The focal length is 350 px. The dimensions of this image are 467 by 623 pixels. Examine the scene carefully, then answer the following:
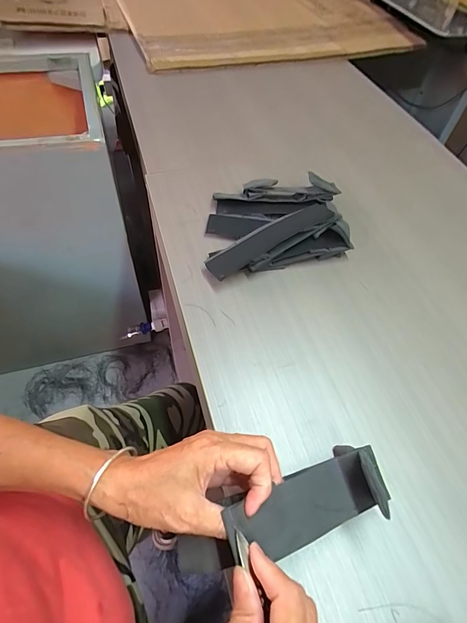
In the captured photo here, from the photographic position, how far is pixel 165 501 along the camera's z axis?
9.55 inches

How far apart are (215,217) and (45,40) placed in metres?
0.867

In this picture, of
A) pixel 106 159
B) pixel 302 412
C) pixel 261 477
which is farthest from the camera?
pixel 106 159

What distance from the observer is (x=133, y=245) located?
4.620ft

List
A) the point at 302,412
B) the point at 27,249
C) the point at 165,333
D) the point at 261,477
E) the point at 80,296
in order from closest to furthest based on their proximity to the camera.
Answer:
the point at 261,477, the point at 302,412, the point at 27,249, the point at 80,296, the point at 165,333

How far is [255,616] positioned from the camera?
216mm

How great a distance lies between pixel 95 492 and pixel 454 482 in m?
0.355

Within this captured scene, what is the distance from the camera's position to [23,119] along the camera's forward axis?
3.099ft

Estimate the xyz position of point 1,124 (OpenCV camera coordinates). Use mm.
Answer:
(-619, -497, 941)

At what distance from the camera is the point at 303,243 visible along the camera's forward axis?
0.480m

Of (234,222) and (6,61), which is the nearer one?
(234,222)

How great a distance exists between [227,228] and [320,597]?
43.1 cm

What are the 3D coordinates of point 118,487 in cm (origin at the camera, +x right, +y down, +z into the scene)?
(-8.2, 12.6, 25.2)

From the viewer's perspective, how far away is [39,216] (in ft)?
2.537

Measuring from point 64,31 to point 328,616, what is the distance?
50.97 inches

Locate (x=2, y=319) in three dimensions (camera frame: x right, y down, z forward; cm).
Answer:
(-66.4, 2.3, 101.3)

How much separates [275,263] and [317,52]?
0.753 metres

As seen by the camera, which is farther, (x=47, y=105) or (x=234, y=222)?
(x=47, y=105)

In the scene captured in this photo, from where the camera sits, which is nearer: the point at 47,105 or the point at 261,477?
the point at 261,477

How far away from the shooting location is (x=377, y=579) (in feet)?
0.985

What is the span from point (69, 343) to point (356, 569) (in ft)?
3.526

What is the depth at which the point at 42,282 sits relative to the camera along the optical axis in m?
0.957

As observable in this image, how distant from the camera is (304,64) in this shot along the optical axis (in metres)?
0.883
